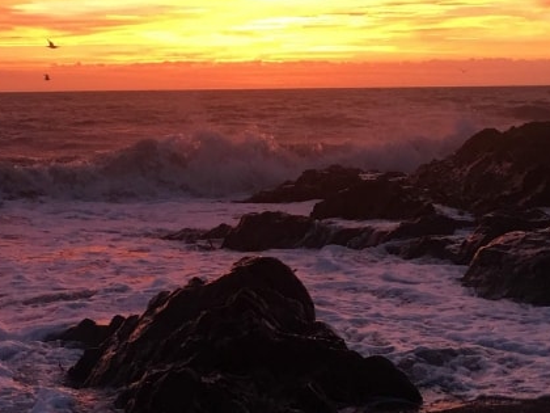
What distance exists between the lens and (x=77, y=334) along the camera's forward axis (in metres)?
12.1

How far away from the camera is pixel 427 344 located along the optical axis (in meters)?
11.7

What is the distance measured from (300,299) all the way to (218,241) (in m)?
8.97

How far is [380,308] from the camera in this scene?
13.7 meters

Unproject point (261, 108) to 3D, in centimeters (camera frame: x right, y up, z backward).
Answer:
(-118, 827, -7913)

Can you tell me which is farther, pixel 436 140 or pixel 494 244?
pixel 436 140

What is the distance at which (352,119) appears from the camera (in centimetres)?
6129

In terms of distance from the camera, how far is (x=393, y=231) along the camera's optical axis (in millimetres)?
18556

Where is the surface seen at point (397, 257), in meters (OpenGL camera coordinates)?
(2.28, -0.96, -17.63)

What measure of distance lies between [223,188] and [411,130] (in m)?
12.6

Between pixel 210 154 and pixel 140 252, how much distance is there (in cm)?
1493

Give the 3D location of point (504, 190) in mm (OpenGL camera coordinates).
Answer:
(5201, 352, -21657)

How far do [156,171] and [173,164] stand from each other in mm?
759

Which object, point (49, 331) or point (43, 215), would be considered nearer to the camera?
point (49, 331)

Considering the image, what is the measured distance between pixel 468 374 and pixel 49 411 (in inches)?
186

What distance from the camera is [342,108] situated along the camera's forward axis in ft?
250

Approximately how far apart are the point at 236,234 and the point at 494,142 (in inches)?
322

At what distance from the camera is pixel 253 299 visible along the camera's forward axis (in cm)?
1040

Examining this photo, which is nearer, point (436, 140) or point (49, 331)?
point (49, 331)

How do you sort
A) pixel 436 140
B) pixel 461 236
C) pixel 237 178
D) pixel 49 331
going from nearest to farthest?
1. pixel 49 331
2. pixel 461 236
3. pixel 237 178
4. pixel 436 140

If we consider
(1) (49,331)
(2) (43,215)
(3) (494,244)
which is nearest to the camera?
(1) (49,331)

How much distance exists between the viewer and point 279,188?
27.9 meters

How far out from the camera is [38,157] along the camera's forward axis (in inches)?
1579
